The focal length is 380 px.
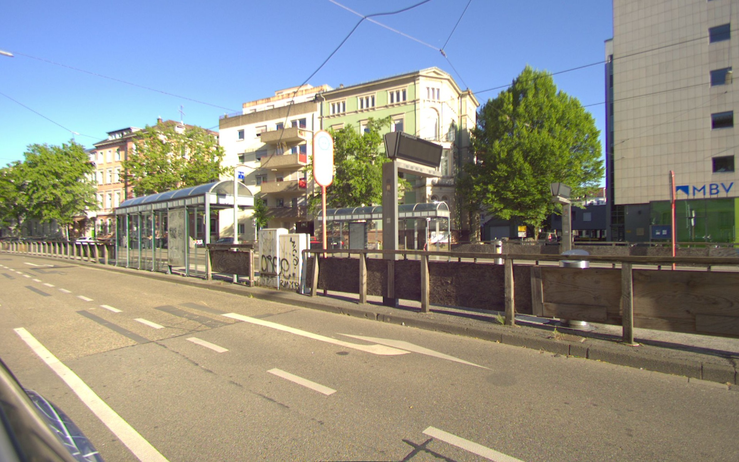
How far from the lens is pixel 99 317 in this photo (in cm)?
709

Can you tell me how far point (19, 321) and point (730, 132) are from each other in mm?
41296

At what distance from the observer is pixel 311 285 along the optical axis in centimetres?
858

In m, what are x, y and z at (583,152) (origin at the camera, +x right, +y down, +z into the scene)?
(17.49, -5.96, 30.55)

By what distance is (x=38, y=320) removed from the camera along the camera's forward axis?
6.91 metres

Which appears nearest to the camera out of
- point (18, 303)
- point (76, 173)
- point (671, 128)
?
point (18, 303)

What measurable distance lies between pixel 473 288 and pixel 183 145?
43.3m

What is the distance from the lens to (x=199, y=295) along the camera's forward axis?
9.37 m

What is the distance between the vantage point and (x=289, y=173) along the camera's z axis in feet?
140

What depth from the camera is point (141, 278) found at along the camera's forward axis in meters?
13.3

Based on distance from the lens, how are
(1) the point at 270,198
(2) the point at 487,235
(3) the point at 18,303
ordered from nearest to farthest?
1. (3) the point at 18,303
2. (1) the point at 270,198
3. (2) the point at 487,235

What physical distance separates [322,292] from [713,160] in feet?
116

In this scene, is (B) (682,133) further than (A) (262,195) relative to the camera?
No

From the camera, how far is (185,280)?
11738 millimetres

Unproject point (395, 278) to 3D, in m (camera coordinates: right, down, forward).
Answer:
(0.58, 0.86, 6.95)

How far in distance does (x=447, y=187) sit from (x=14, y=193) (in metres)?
61.8

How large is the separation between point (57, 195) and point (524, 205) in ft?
191

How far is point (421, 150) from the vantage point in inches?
307

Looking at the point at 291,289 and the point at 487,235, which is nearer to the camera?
the point at 291,289

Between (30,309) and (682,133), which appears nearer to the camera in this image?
(30,309)

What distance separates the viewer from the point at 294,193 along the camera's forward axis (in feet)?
136

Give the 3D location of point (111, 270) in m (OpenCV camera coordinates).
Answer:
(-10.41, 1.62, 15.81)

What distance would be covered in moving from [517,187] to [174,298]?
84.4 ft
